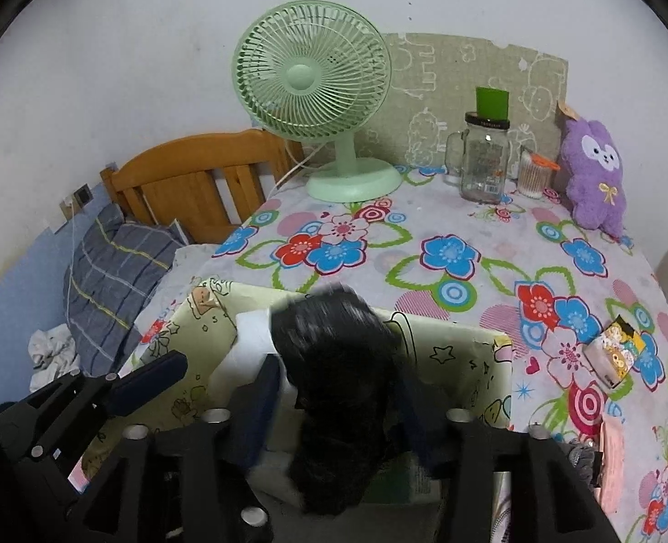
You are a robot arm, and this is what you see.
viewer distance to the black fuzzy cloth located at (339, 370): 104 millimetres
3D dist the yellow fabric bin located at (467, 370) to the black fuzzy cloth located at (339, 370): 77 millimetres
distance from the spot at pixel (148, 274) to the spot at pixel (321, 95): 698 millimetres
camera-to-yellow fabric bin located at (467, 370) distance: 133 millimetres
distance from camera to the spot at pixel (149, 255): 733 millimetres
